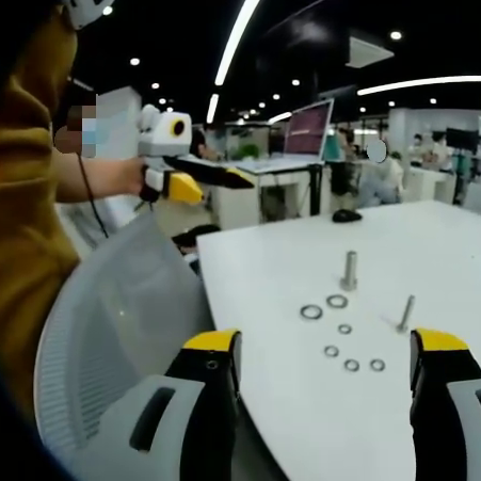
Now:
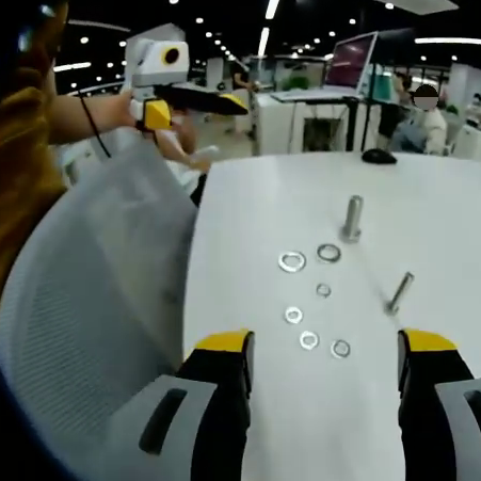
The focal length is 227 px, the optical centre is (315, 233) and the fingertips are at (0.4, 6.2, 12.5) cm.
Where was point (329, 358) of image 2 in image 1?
[369, 374]
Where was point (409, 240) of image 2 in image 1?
[397, 278]
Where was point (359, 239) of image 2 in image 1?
[357, 285]
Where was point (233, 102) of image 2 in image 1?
[239, 177]
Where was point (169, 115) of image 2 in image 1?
[198, 188]
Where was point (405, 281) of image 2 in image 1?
[409, 303]
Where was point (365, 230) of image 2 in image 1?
[360, 278]
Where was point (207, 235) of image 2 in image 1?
[223, 302]
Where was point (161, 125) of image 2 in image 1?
[189, 197]
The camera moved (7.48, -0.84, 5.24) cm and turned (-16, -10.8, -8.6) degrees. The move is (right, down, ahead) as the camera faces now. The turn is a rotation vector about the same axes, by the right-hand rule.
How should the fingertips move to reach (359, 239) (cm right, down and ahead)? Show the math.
Same point in image 1: (357, 285)
Lens distortion: small
Corrected for the turn = (357, 285) rotated by (16, 10.8, 8.6) degrees = (398, 231)
Parallax in x = 398 - 359 = 39 px
Pixels from centre = 398 - 315 = 83 px
Depth = (focal length * move right - pixels from centre * move ahead) / parallax = (227 * 7.48 - 83 * 5.24) / 39 = (1697.96 - 434.92) / 39 = 1263.04 / 39 = 32.4 cm
Right of the camera = (x - centre x) * depth / focal length = (359 - 315) * 32.4 / 227 = 6.3 cm
Down from the camera = (y - centre y) * depth / focal length = (239 - 233) * 32.4 / 227 = 0.9 cm
Offset = (right, down, depth) - fingertips = (6.3, 0.9, 32.4) - (0.4, 6.2, 12.5) = (5.9, -5.3, 19.9) cm
Would the fingertips close on that exact spot? no
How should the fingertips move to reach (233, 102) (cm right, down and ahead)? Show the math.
Same point in image 1: (239, 177)
Lens distortion: too large to triangulate
Depth ≈ 23.1 cm
Right of the camera ≈ -10.1 cm
Down from the camera ≈ -16.0 cm
Offset = (right, down, depth) - fingertips = (-10.1, -16.0, 23.1) - (0.4, 6.2, 12.5) = (-10.5, -22.2, 10.6) cm
Would the fingertips close on that exact spot? no
